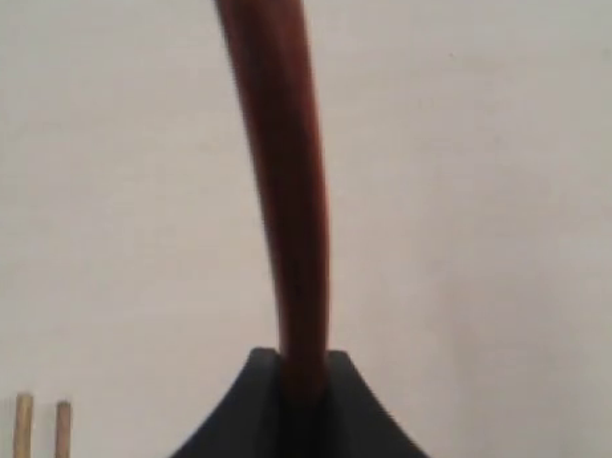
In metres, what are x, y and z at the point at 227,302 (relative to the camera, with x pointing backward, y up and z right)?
(-0.374, -0.042, -0.045)

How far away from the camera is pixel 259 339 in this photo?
36.7 cm

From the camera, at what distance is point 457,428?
36.1 centimetres

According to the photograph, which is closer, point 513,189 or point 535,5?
point 513,189

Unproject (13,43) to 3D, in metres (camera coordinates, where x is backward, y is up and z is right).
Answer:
(-0.428, 0.122, -0.192)

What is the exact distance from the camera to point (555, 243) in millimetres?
405

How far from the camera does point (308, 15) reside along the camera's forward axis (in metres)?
0.454

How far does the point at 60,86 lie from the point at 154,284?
0.489 feet

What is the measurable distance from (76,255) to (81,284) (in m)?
0.018

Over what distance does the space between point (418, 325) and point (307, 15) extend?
0.226 meters

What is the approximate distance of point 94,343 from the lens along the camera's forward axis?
358 millimetres

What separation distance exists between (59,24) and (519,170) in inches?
12.48

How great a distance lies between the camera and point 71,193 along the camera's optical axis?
390 millimetres

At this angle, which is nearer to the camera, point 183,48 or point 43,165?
point 43,165

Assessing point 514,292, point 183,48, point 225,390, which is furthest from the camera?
point 183,48

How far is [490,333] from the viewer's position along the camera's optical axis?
0.381m

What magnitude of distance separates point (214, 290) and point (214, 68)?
15.2 cm

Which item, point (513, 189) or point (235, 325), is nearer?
point (235, 325)

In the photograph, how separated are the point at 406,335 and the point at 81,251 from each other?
0.194 metres

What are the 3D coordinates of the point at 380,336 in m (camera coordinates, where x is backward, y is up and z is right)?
(-0.375, -0.061, 0.042)

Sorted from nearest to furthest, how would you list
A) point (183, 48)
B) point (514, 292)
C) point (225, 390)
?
point (225, 390) → point (514, 292) → point (183, 48)

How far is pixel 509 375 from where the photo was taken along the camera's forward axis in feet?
1.227

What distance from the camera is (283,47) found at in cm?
6.9
